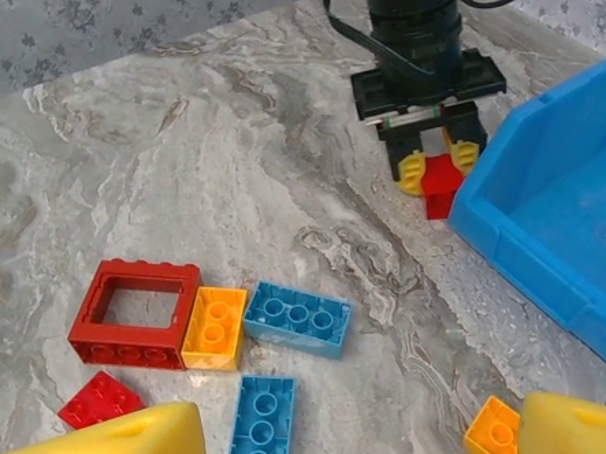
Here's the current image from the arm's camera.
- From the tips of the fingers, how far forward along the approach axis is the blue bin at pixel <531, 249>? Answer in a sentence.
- The approach depth from the fingertips to the blue bin is about 232 mm.
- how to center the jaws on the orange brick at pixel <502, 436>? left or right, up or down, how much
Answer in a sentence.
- The gripper is lined up with the orange brick at pixel <502, 436> once it moves 82 mm to the right and 164 mm down.
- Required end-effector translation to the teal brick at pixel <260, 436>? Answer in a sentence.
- The three-part move needed to put the fingertips on the teal brick at pixel <260, 436> is 52 mm to the left, 159 mm down and 144 mm forward.
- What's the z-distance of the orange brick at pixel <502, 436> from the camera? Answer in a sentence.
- Seen from the camera, the orange brick at pixel <502, 436> lies at a depth of 297 mm.
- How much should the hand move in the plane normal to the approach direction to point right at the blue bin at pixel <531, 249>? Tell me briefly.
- It's 113 mm to the right and 91 mm down.
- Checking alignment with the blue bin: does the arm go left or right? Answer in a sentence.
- To reach the blue bin, the hand has to go right.
